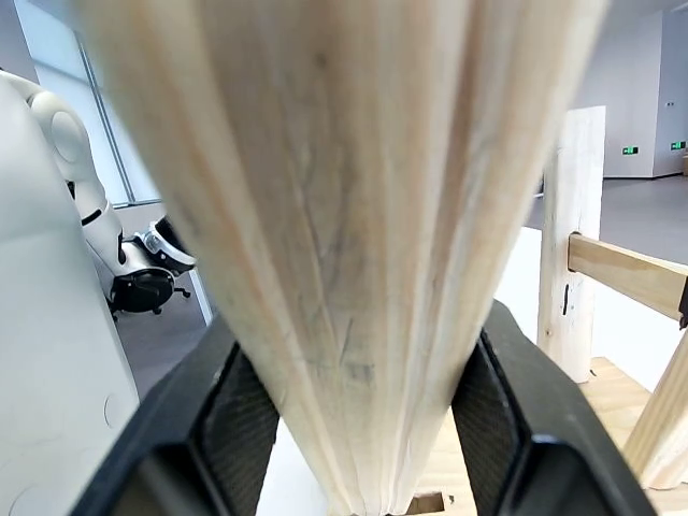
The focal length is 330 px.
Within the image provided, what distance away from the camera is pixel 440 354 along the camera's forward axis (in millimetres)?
63

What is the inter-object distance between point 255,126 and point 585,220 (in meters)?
0.288

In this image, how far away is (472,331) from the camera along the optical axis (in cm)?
6.2

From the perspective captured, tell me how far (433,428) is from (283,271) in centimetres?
5.7

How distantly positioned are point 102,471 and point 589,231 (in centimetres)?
30.8

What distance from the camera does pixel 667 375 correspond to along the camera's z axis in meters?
0.165

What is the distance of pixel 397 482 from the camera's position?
89 mm

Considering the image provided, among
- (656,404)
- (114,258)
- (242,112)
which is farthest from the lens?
(114,258)

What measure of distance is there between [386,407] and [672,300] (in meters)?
0.180

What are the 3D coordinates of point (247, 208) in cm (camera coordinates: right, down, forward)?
(-1.6, -0.9, 4.7)

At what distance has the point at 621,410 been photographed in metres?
0.270

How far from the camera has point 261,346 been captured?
0.200 ft

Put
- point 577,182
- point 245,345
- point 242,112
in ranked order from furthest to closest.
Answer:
1. point 577,182
2. point 245,345
3. point 242,112

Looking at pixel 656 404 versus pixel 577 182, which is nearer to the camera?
pixel 656 404

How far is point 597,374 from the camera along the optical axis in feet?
1.034

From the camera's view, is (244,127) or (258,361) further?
(258,361)

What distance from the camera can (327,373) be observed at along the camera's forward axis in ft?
0.204

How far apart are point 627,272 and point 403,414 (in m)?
0.199

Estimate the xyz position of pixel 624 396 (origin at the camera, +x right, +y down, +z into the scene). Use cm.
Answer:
(23.2, 10.9, 28.5)

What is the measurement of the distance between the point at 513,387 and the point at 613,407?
11.92 inches

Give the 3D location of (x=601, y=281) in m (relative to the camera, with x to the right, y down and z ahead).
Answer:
(0.161, 0.006, 0.217)

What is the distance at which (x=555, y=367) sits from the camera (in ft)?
0.198
